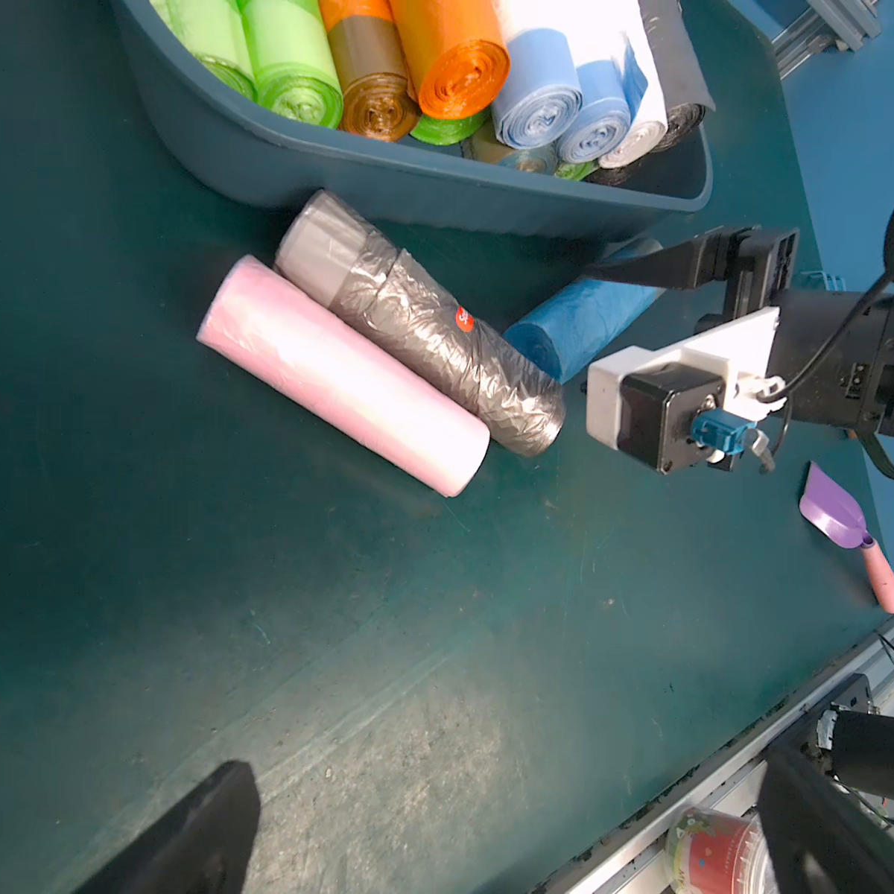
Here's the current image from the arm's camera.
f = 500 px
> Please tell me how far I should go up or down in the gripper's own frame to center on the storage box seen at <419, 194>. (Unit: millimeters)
Up by 95 mm.
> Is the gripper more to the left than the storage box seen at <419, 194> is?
No.
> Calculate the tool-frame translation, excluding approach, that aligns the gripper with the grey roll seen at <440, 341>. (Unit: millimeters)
Left by 30 mm / up by 37 mm.
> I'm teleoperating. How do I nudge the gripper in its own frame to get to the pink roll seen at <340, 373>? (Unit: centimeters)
Left by 7 cm / up by 3 cm / forward by 14 cm.
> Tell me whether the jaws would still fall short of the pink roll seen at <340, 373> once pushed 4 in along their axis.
Yes.
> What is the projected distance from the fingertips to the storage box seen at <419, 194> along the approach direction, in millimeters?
Approx. 206 mm.
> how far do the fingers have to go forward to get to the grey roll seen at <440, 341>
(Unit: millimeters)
Approx. 174 mm.
